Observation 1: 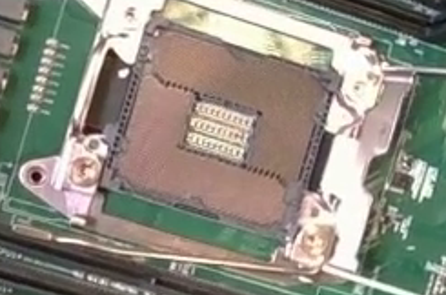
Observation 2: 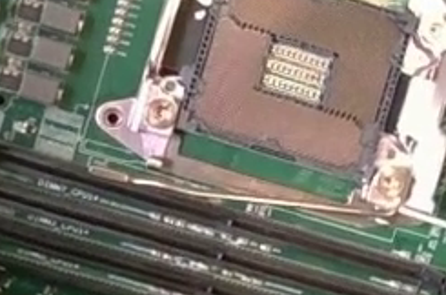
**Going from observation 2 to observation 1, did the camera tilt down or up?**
up

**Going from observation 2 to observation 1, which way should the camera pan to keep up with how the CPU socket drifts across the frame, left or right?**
left

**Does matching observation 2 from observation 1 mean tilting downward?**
yes

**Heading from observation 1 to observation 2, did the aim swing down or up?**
down

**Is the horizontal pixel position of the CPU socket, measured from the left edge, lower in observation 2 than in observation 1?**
no

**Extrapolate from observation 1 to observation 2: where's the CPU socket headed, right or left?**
right

